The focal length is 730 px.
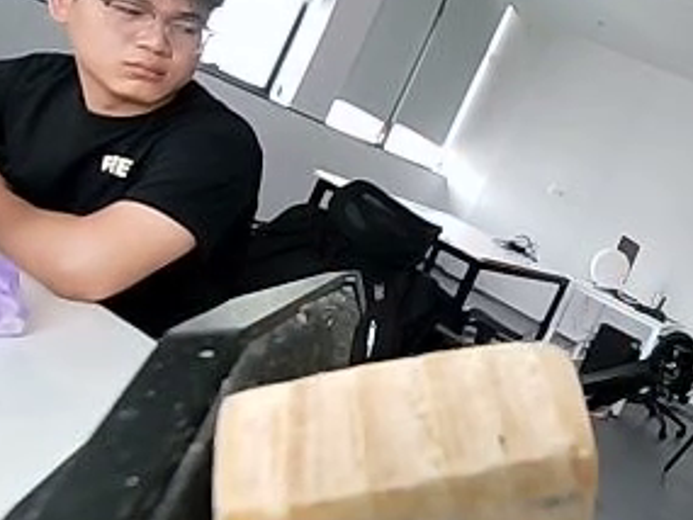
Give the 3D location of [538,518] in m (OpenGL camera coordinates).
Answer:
(0.017, -0.024, -0.065)

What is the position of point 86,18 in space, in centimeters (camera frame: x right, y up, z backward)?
(-31.9, 30.9, -104.4)

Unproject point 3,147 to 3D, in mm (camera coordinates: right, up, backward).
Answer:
(-492, 170, -1253)

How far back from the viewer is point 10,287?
0.863 meters

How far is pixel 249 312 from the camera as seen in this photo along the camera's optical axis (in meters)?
0.080

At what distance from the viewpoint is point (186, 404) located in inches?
2.60

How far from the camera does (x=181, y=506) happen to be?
0.059 m

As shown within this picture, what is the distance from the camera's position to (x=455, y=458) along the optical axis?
62mm

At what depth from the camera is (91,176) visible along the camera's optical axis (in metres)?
1.156

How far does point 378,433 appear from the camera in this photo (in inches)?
2.53

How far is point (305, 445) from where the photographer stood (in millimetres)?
65

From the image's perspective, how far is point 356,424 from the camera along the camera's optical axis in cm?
6.5
